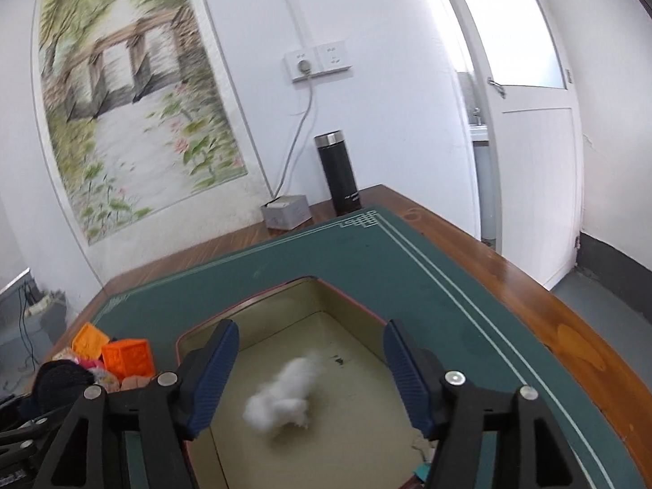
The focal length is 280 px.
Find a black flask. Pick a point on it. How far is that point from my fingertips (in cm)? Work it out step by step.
Where the fingertips would meet: at (312, 328), depth ≈ 12.9 cm
Black flask: at (339, 179), depth ≈ 62.9 cm
Forward = object depth - fingertip depth = 62.9 - 12.9 = 50.0 cm
Right of the fingertips ≈ 6.7 cm
Down from the fingertips ≈ -20.6 cm
Total distance = sqrt(forward^2 + right^2 + down^2) = sqrt(50.0^2 + 6.7^2 + (-20.6)^2) = 54.5 cm
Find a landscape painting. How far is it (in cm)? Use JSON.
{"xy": [136, 94], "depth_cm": 60.4}
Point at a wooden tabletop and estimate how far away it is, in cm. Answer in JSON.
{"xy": [538, 291], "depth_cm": 24.1}
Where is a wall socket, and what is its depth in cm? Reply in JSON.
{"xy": [318, 62], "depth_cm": 61.0}
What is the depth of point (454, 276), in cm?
32.0
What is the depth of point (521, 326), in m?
0.211
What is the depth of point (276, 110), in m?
0.684
